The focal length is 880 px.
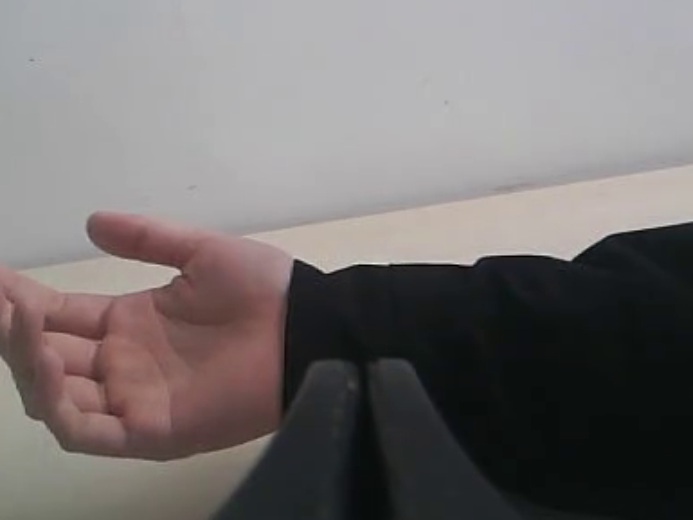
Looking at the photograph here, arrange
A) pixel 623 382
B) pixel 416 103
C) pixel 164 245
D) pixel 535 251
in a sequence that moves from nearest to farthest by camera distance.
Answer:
pixel 623 382 → pixel 164 245 → pixel 535 251 → pixel 416 103

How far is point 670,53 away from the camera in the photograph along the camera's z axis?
0.686 m

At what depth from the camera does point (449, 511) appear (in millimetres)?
83

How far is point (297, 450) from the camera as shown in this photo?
9.3cm

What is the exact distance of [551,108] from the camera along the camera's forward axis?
70.1cm

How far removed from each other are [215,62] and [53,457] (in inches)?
12.13

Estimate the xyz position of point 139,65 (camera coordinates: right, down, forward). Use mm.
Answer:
(-155, -145, 656)

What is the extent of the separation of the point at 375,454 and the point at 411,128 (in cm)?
61.7

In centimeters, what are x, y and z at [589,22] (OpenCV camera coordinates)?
(18.7, -18.2, 66.8)

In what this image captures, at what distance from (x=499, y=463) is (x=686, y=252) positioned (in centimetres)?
10.4

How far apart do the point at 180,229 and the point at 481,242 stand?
317mm

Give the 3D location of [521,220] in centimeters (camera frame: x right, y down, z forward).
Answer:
(13.1, -3.0, 66.5)

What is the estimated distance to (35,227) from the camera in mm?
715

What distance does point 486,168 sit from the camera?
723 millimetres

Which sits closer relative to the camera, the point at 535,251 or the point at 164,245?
the point at 164,245

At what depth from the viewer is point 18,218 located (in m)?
0.709

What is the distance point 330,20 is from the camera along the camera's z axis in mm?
650

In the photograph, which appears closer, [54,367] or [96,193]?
[54,367]

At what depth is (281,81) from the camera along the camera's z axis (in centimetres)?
67.1

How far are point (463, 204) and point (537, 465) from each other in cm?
39.7

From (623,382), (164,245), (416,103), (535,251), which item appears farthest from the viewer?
(416,103)

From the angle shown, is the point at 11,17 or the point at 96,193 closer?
the point at 11,17

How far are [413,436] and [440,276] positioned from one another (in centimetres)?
25.3
